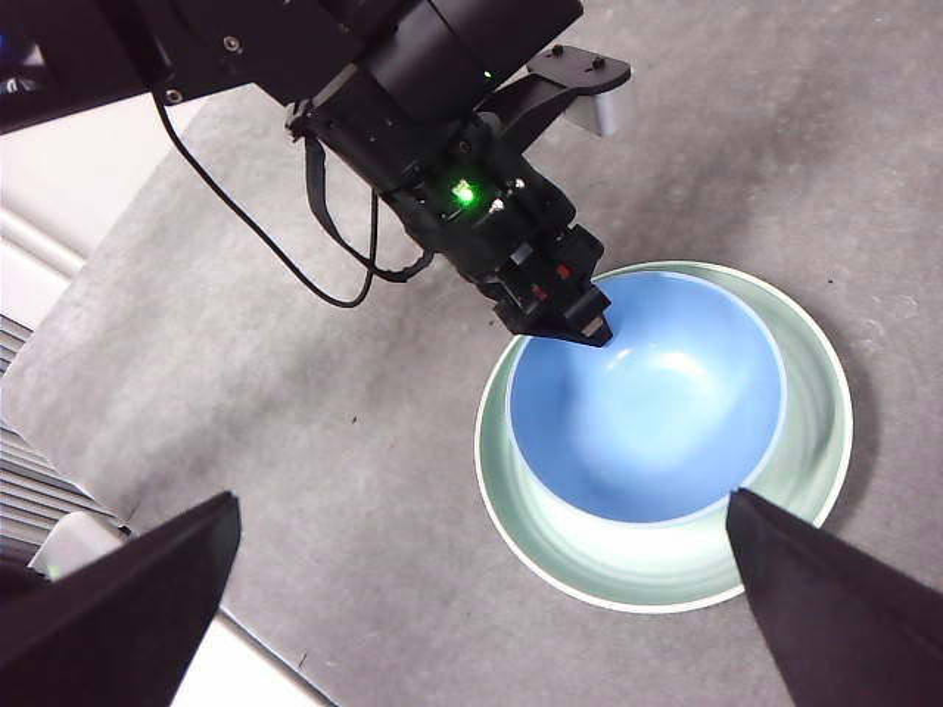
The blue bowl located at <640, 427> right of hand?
yes

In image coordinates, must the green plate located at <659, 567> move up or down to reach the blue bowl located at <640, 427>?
up

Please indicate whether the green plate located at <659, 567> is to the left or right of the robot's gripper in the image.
right

